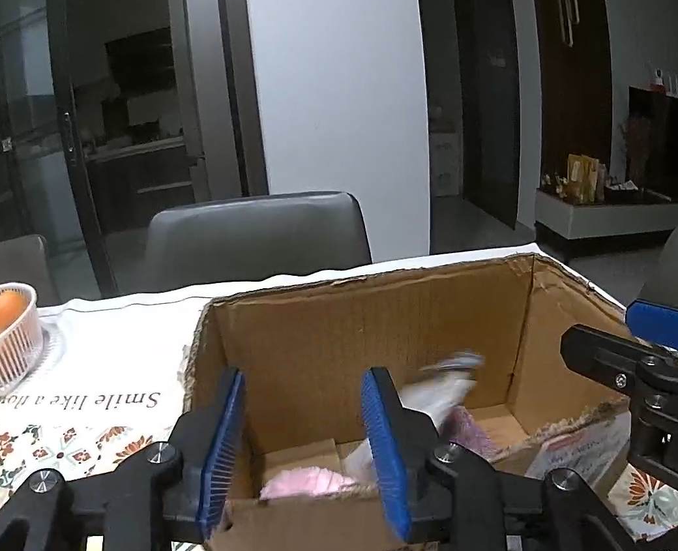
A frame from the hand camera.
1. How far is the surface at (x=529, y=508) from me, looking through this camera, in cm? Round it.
7 cm
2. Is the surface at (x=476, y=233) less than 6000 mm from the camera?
Yep
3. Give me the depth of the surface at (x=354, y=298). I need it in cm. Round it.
25 cm
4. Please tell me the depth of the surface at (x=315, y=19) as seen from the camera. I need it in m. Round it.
1.13 m
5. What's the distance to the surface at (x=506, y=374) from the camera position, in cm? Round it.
31 cm
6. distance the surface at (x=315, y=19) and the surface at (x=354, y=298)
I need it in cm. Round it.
123 cm
